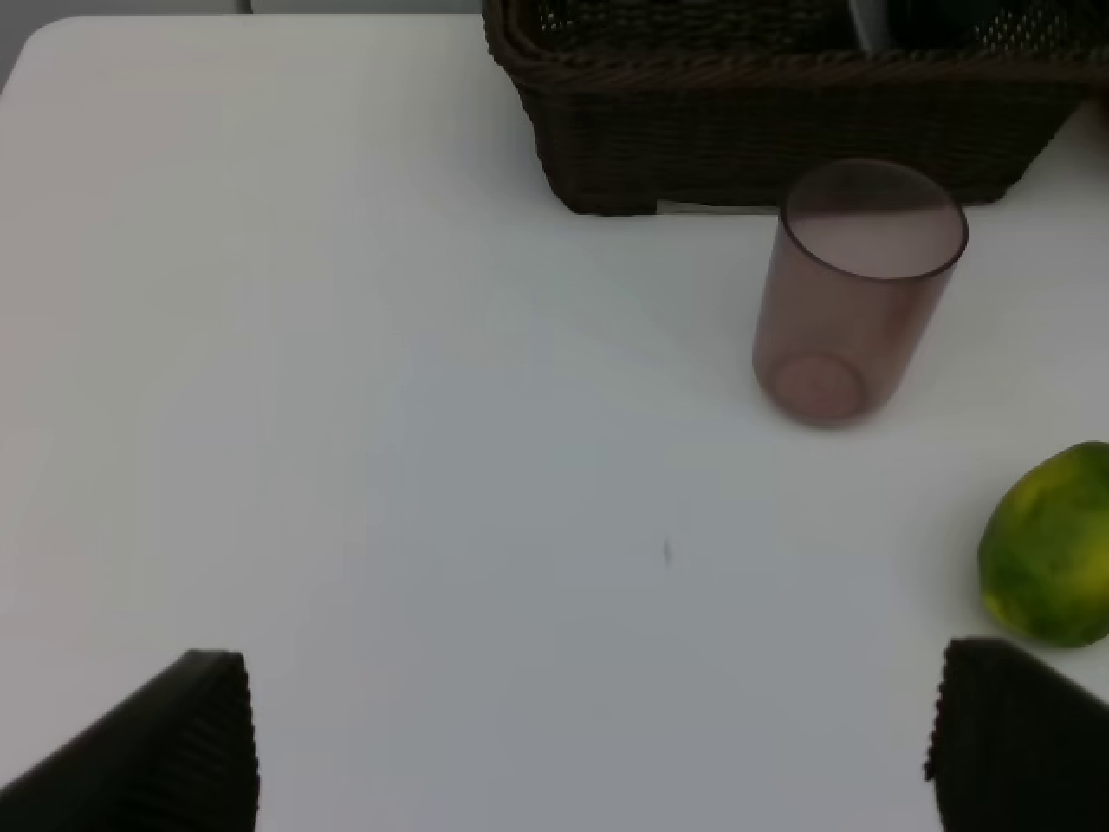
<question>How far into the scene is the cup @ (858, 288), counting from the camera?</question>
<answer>About 14.5 in.</answer>
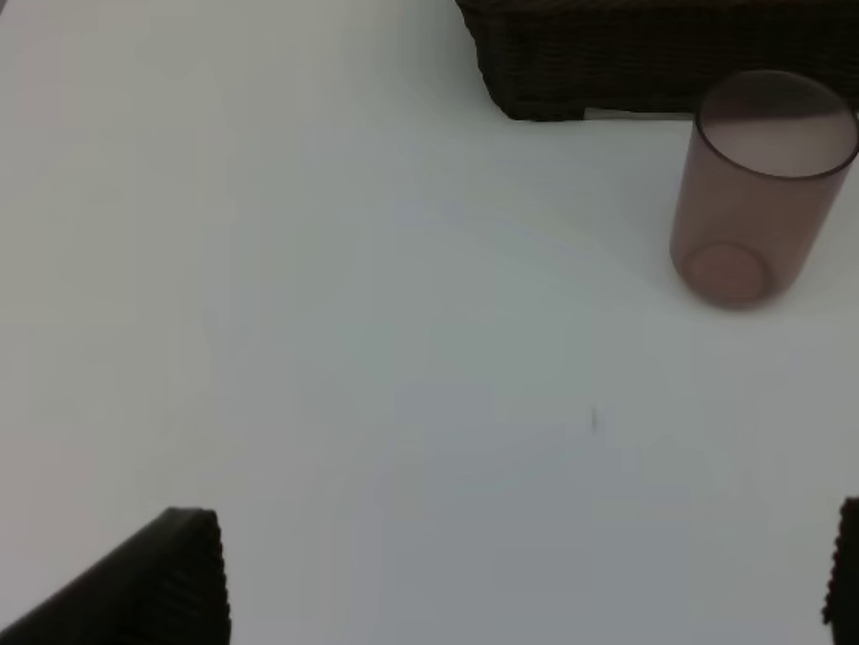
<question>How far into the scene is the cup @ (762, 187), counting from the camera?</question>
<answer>About 14.6 in.</answer>
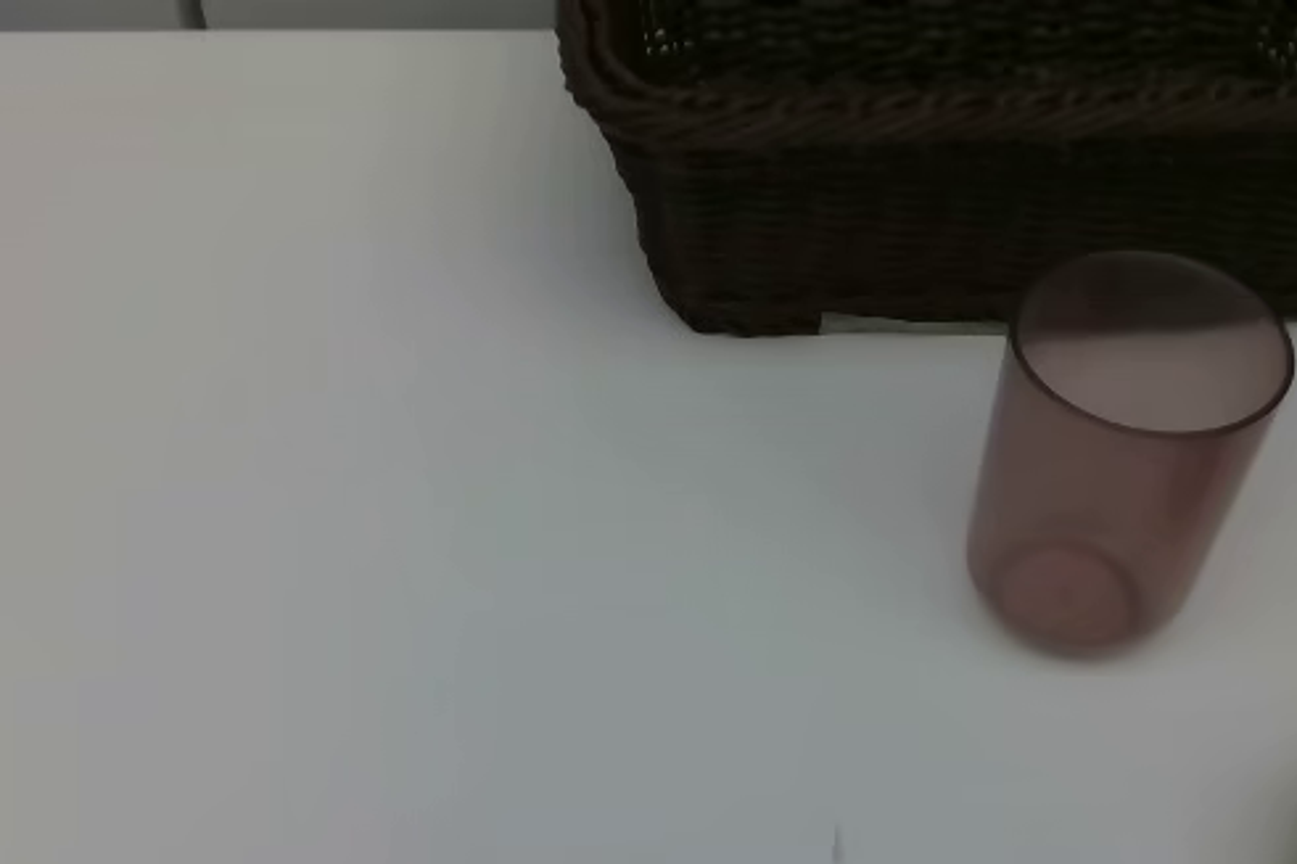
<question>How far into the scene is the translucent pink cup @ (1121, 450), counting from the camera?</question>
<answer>About 14.6 in.</answer>
